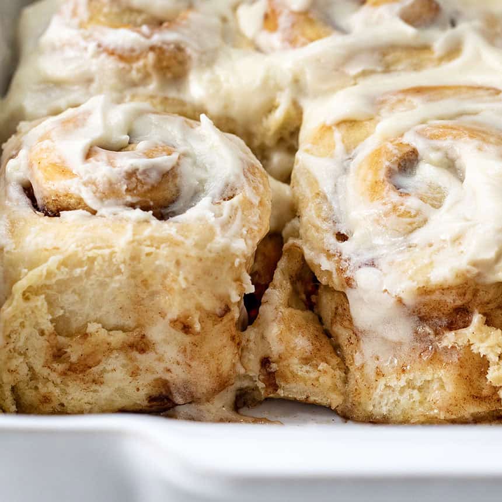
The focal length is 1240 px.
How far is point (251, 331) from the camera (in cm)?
32.8
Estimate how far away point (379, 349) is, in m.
0.32
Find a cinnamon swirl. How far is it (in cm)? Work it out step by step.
Pixel: (424, 239)
Opposite edges: (388, 421), (455, 87)
Size in pixels = sqrt((455 - 388)^2 + (421 - 87)^2) = 341 px
Actual size ≈ 8.8 cm
Distance from the camera = focal length * actual size / size in pixels = 1240 * 8.8 / 341 = 32.0 cm
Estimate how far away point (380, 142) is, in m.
0.34
